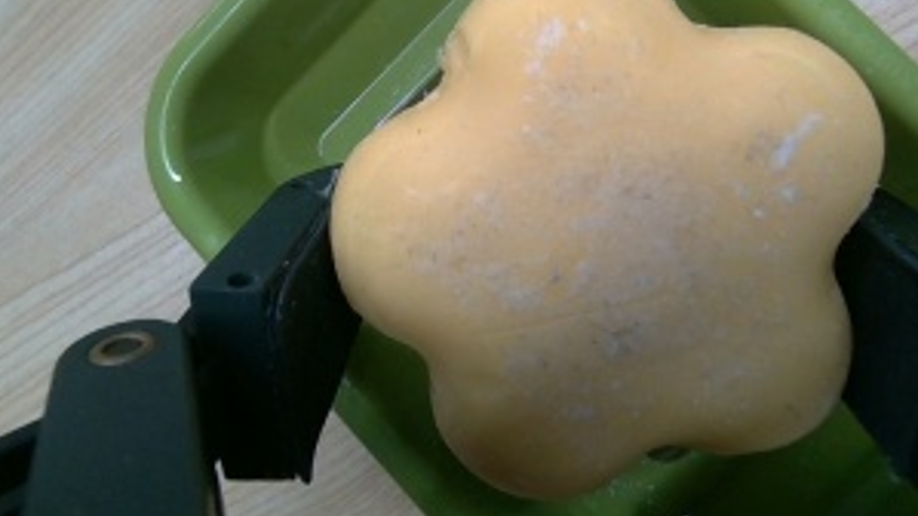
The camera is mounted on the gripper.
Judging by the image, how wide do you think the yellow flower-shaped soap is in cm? Just about 6.0 cm.
